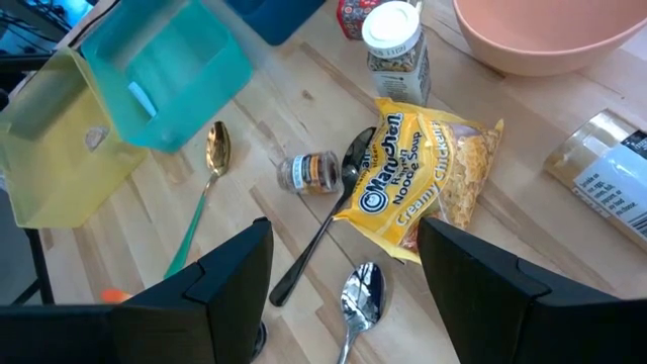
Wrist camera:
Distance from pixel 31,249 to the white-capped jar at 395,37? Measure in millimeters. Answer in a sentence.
As the crow flies, the white-capped jar at 395,37 to pixel 31,249 is 615 millimetres.
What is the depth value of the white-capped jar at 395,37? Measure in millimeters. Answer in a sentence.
Measured from the camera, the white-capped jar at 395,37 is 248 millimetres away.
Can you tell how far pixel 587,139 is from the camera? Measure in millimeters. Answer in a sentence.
Relative to the camera, pixel 587,139 sits at a depth of 227 millimetres.
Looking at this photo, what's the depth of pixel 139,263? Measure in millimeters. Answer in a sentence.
The distance between the lens and pixel 139,263 is 417 millimetres.
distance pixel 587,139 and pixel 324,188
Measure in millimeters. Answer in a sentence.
The Euclidean distance from pixel 587,139 to pixel 324,188 measures 214 millimetres.
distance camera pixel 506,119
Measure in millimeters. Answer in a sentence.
The depth of pixel 506,119 is 304 millimetres.
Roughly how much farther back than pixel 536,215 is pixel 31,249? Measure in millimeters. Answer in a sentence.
The depth offset of pixel 31,249 relative to pixel 536,215 is 241 millimetres.
